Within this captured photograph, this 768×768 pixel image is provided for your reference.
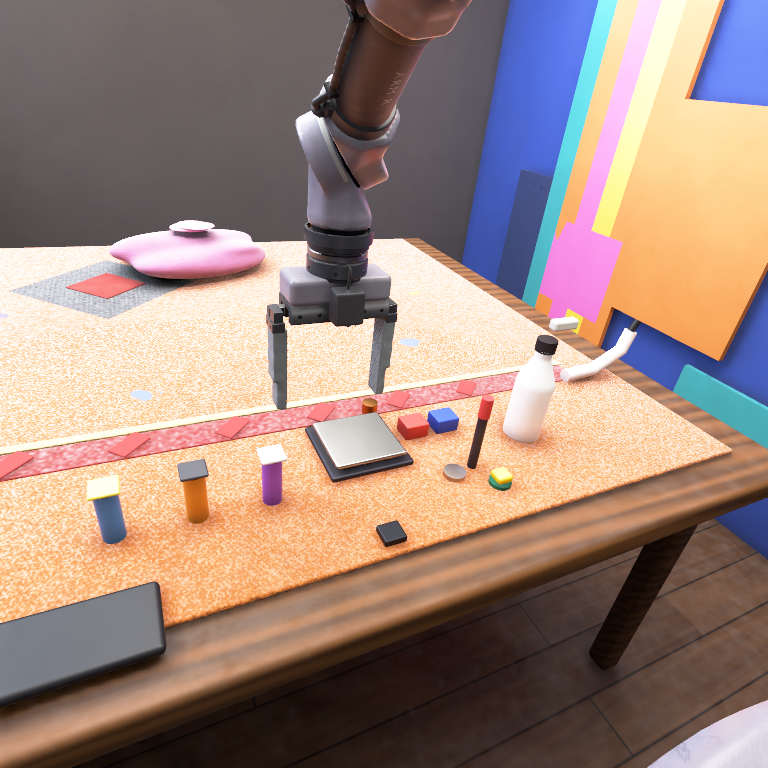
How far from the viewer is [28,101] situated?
1885mm

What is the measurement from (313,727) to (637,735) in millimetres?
756

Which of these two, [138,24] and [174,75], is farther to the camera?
[174,75]

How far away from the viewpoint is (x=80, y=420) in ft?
2.722

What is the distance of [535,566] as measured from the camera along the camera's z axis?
68.2cm

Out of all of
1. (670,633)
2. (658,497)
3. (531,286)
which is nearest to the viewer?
(658,497)

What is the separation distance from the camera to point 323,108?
403mm

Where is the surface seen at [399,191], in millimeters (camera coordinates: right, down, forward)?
(82, -1013, 2683)

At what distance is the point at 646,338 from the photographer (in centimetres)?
202.1

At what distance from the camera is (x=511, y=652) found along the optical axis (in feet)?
4.402

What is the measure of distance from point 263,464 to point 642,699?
1.214m

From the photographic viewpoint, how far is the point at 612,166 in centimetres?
200.4

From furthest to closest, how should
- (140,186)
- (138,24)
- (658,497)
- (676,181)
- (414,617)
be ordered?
(140,186) → (138,24) → (676,181) → (658,497) → (414,617)

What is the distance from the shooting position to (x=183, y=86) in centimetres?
206.1

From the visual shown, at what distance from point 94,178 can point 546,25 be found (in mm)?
2051

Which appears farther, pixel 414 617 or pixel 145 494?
pixel 145 494

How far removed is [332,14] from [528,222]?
1.243 metres

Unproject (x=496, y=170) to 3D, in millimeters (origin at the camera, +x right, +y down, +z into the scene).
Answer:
(592, -1124, 2685)

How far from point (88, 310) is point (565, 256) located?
1904 mm

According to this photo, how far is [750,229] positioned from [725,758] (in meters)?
1.897

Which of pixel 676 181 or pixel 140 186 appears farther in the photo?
pixel 140 186

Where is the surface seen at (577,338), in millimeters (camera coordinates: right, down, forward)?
(512, -120, 1349)

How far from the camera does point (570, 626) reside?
1.426m
